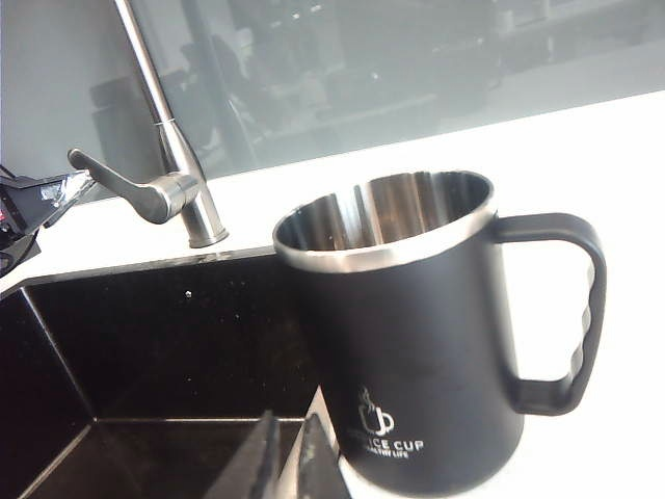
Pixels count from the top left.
If the image were flipped only top to bottom, which side of the handle would the mug be on, right or left?

Left

Which side of the handle, right or left from the camera's view, can a gripper come in from sideways with no risk of bumping the mug?

Right

